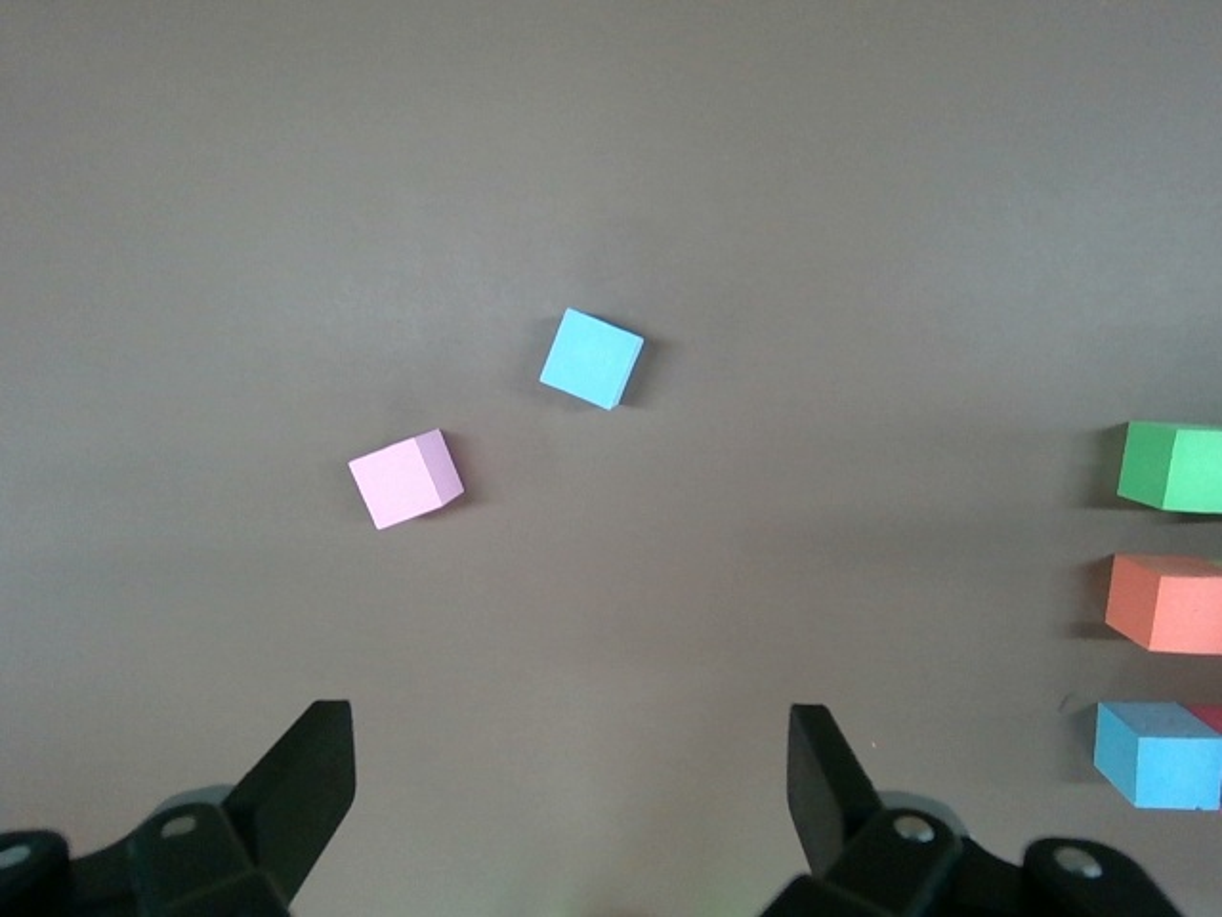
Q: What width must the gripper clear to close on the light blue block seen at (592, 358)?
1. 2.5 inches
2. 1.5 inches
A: 1
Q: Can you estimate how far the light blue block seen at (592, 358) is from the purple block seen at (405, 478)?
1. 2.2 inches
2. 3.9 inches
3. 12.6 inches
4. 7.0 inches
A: 4
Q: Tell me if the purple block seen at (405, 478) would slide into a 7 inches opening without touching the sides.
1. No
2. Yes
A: 2
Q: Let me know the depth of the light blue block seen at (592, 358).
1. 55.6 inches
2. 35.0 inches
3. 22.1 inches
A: 3
